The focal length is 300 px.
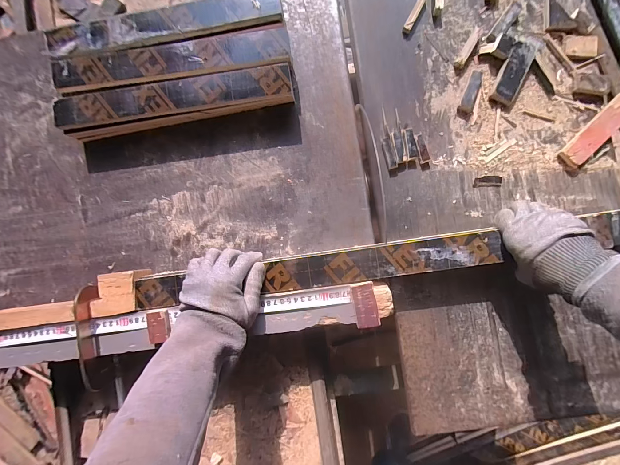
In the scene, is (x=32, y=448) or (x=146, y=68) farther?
(x=32, y=448)

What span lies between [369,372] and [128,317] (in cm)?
90.1

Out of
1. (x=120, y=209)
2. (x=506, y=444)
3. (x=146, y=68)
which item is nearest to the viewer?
(x=146, y=68)

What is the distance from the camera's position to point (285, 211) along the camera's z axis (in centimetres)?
49.0

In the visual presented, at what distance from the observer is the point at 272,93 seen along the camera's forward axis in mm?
442

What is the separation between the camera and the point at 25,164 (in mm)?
514

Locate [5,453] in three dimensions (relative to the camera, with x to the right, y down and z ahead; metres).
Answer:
(-1.175, 0.854, 1.140)

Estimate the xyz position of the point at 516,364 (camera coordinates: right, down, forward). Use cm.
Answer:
(32.4, 20.6, 46.5)

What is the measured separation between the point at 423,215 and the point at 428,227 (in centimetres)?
2.2

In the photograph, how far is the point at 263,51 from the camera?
1.437 feet

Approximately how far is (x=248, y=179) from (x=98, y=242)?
10.99 inches

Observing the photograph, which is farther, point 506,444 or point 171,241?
point 506,444

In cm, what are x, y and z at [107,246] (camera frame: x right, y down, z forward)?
(-34.5, 2.5, 50.3)

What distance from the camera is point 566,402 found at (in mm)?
460

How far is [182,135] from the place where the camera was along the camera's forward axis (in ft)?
1.653

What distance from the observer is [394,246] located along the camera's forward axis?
1.398ft

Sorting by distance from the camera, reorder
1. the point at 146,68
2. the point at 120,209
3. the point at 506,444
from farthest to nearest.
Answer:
the point at 506,444, the point at 120,209, the point at 146,68

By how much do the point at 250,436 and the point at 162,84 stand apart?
0.630m

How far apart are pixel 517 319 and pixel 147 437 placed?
0.515 metres

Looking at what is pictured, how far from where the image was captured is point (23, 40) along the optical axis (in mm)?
516

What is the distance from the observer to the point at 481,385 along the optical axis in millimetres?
467

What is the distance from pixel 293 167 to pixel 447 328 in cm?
35.9

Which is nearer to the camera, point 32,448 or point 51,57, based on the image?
point 51,57
